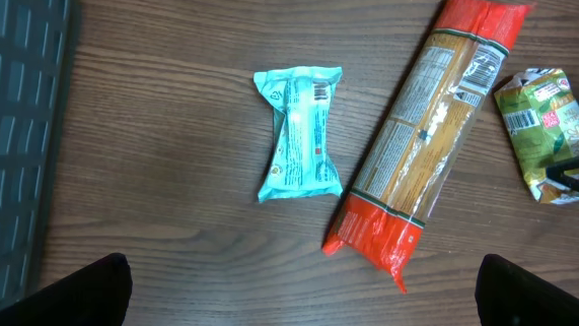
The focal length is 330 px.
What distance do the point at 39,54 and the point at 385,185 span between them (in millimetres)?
306

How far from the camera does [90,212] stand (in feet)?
1.053

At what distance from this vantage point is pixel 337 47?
0.335m

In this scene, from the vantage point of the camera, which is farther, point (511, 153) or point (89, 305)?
point (511, 153)

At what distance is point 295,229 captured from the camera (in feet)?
1.112

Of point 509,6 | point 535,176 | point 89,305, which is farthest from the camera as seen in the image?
point 535,176

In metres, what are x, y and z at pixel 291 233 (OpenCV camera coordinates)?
(0.002, 0.071, 0.339)

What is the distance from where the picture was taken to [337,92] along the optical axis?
0.337m

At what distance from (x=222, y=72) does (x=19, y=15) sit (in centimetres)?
15.5

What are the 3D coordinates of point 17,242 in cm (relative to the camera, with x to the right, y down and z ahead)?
(-22.3, 6.5, 27.5)

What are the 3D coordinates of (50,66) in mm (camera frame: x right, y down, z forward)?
(-202, -81, 279)

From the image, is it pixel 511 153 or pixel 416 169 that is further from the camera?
pixel 511 153

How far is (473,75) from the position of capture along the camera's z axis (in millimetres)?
296

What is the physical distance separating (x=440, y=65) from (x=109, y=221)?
351 millimetres

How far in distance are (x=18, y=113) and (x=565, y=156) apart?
0.482 m

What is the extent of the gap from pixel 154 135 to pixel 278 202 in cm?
13.8

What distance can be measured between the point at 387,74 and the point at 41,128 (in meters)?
0.327

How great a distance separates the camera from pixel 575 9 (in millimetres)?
358

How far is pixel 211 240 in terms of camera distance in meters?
0.332

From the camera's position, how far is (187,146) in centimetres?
32.6

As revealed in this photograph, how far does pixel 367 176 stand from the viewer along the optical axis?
313 millimetres

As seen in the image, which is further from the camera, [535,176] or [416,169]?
[535,176]

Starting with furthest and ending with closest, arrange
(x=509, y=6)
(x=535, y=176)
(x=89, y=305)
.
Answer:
1. (x=535, y=176)
2. (x=509, y=6)
3. (x=89, y=305)
